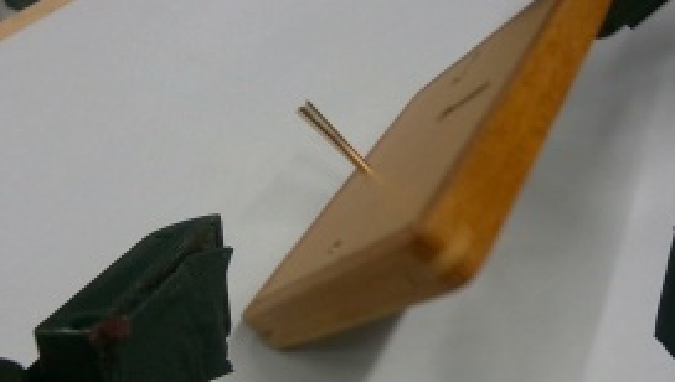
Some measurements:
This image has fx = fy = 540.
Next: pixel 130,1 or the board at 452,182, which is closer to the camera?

the board at 452,182

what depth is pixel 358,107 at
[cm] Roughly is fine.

33 centimeters

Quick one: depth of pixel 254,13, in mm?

413 millimeters

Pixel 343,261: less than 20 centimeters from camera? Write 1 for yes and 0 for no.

1

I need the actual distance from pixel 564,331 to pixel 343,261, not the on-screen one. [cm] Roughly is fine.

12 centimeters

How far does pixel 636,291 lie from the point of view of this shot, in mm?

226 millimeters

